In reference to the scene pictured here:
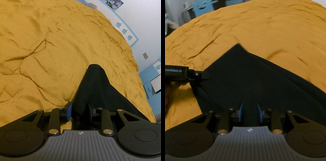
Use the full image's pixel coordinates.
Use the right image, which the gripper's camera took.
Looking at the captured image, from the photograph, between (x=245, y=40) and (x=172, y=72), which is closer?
(x=172, y=72)

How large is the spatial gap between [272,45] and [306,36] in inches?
8.41

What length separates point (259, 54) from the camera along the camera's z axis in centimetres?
23.4

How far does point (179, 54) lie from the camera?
292 millimetres

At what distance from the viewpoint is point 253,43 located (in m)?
0.268

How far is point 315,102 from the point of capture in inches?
4.91

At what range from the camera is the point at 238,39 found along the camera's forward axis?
0.292 m

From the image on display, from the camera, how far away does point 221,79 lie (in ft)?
0.601

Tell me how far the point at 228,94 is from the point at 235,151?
0.128 meters

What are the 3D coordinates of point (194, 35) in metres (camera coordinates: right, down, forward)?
(-0.256, -0.224, 0.373)

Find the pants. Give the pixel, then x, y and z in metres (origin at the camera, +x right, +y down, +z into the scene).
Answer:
[251, 80], at (0.011, 0.000, 0.171)

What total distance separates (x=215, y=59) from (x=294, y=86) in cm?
20.3

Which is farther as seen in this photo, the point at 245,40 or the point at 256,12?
the point at 256,12

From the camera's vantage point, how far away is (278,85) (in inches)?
6.16

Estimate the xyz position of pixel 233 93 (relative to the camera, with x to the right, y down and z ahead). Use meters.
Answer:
(-0.021, 0.022, 0.165)

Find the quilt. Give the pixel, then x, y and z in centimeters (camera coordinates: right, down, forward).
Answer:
[288, 31], at (18.6, -22.2, 33.9)

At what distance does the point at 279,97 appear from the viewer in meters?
0.146

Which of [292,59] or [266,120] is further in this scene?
[292,59]

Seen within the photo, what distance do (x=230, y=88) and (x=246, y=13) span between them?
1.908 ft
